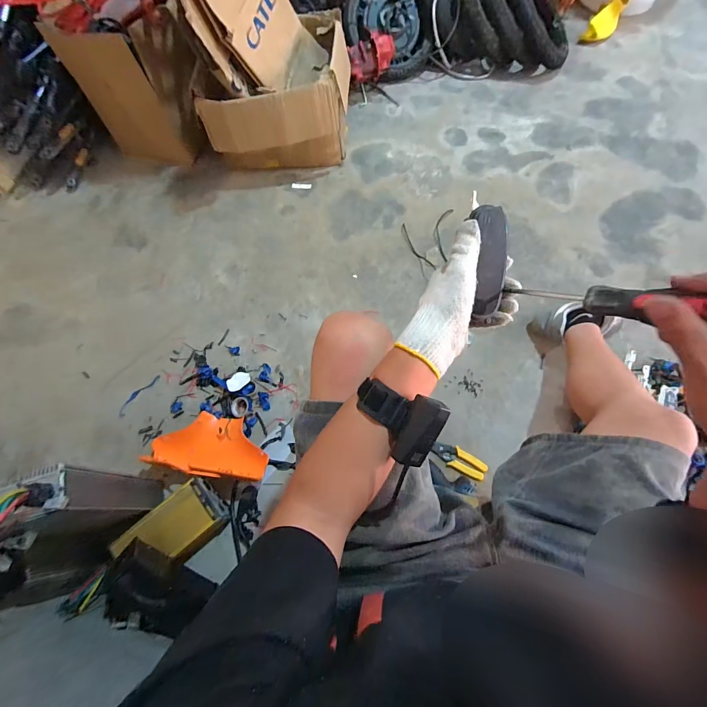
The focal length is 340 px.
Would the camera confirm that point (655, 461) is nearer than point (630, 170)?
Yes

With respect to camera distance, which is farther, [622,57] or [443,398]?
[622,57]

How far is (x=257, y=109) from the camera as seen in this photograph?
1018 mm

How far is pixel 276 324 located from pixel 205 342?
0.21 metres

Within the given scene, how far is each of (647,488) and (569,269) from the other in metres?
0.79

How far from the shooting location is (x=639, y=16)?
168.5 centimetres

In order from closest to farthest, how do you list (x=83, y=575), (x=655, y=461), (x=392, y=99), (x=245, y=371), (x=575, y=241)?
(x=655, y=461) → (x=83, y=575) → (x=245, y=371) → (x=575, y=241) → (x=392, y=99)

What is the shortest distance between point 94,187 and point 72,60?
376 mm

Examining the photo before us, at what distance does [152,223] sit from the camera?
117.8 centimetres

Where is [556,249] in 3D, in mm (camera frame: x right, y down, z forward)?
(638, -325, 1080)

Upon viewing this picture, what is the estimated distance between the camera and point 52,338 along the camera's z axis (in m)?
1.01

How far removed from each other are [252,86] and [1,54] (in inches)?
28.37

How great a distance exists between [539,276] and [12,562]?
1374mm

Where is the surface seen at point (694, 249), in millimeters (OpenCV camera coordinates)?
(1051, -320, 1059)

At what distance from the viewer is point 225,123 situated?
106.1cm

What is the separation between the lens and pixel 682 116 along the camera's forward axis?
1.37 meters

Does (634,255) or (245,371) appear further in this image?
(634,255)

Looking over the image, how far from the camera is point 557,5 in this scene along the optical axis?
4.684 feet

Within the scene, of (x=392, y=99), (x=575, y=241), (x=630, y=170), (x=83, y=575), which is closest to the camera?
(x=83, y=575)

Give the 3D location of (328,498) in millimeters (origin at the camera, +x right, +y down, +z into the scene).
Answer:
(-24, 140, 333)

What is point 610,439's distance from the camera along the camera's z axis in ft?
1.76

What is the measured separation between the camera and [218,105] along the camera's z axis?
3.346 ft

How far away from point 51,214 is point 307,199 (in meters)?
0.89
